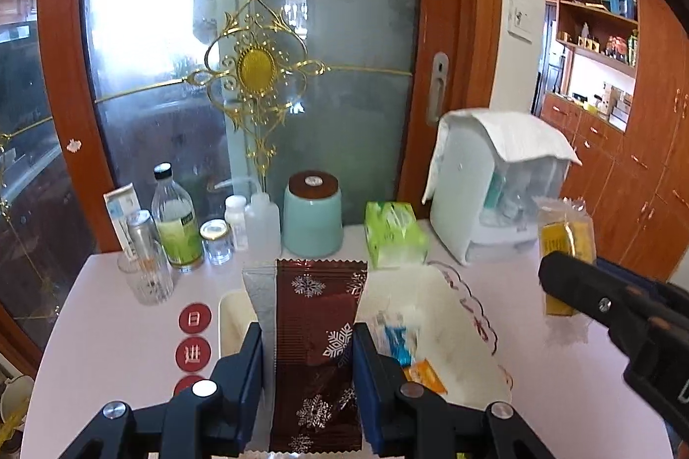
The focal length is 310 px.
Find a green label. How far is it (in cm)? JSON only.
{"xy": [176, 226], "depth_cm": 47.2}
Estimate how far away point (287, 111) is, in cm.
50.2
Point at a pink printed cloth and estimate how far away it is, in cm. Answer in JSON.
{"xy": [107, 316], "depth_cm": 45.0}
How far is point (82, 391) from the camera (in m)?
0.34
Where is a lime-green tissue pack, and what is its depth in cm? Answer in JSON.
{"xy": [395, 232], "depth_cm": 51.8}
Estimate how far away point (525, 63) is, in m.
0.44
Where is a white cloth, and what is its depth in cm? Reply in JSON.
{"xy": [530, 136], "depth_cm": 38.3}
